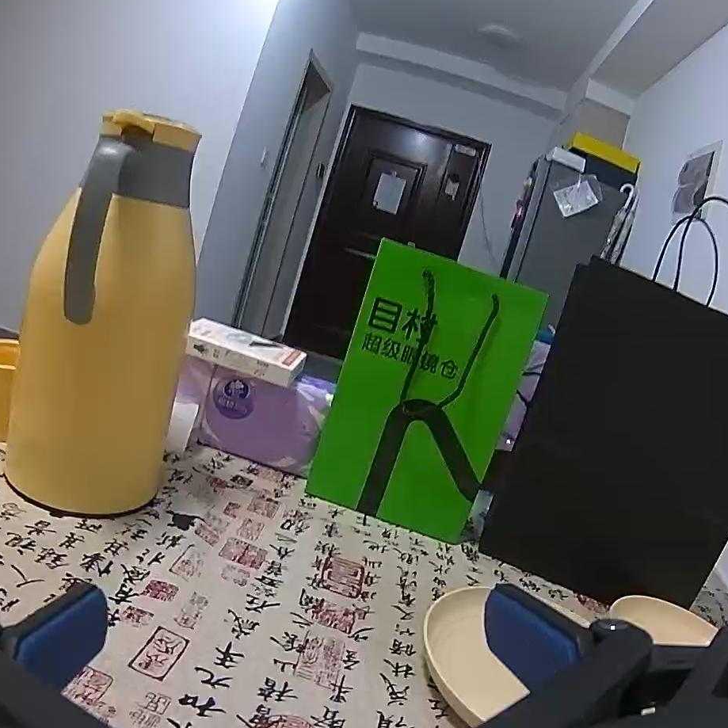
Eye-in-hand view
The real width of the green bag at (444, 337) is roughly seventeen centimetres.
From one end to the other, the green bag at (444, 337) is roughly twenty-seven centimetres.
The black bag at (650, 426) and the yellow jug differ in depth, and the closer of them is the yellow jug.
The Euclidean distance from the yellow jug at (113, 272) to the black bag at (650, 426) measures fifty-one centimetres.
